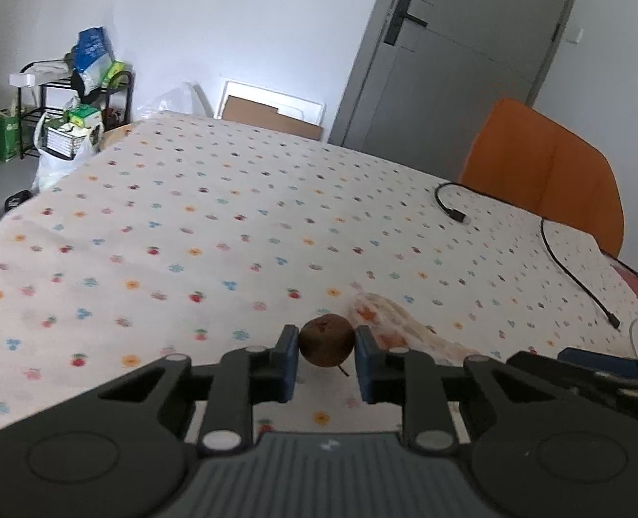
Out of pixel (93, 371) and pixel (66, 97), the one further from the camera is pixel (66, 97).
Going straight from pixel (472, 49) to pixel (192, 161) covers 154.3 cm.
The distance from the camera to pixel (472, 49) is 132.3 cm.
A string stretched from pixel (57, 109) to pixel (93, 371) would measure 191.6 cm.
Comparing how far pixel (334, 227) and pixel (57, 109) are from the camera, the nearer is pixel (334, 227).
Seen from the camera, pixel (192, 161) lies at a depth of 31.0 cm.
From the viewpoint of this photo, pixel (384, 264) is 26.4 cm away.
